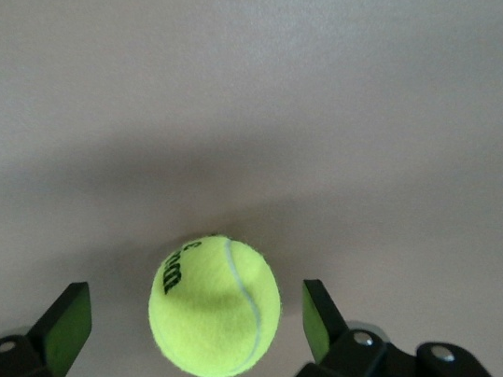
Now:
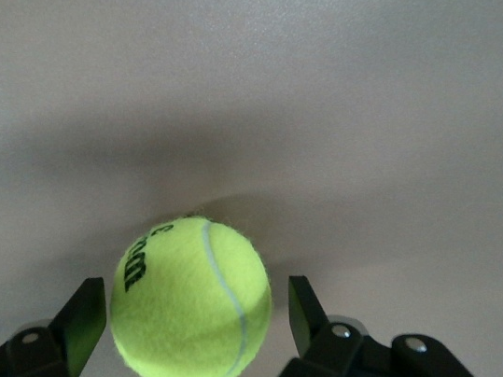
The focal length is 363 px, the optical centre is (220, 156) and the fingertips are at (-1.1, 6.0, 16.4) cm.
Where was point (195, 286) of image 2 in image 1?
[220, 289]
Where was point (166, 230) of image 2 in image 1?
[196, 246]
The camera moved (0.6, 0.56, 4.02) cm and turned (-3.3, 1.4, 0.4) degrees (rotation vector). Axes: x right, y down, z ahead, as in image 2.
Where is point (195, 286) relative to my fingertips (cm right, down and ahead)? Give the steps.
In image 1: (220, 289)
Lens distortion: small
With the camera's turn undone = (220, 289) rotated by (3.3, -1.4, -0.4) degrees = (212, 266)
Disparity in y = 266 - 286 = -20 px
Pixels from centre = 266 - 156 = 110 px
Depth = (focal length * move down - pixels from centre * move ahead) / disparity = (363 * 0.56 - 110 * 4.02) / (-20) = (203.28 - 442.2) / (-20) = -238.92 / (-20) = 11.9 cm
Right of the camera = (x - centre x) * depth / focal length = (195 - 220) * 11.9 / 363 = -0.8 cm
Down from the camera = (y - centre y) * depth / focal length = (286 - 156) * 11.9 / 363 = 4.3 cm
Offset = (right, down, depth) - fingertips = (-0.8, 4.3, 11.9) - (-1.1, 6.0, 16.4) = (0.3, -1.7, -4.5) cm
If I closed now, would that point be between the fingertips? no
